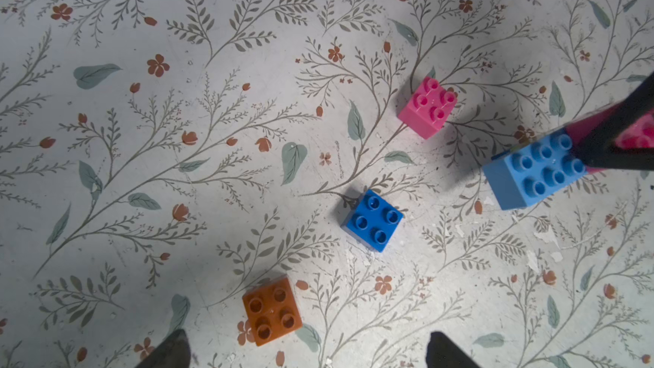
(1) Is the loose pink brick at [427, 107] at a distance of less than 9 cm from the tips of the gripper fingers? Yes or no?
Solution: No
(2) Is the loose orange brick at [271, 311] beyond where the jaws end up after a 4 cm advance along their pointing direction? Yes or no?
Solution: Yes
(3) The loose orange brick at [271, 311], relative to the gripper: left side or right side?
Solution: Left
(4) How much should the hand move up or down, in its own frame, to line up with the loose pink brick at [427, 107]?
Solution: 6.1 cm up
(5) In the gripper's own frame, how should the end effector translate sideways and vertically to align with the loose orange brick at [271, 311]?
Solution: 2.9 cm left; 4.5 cm down
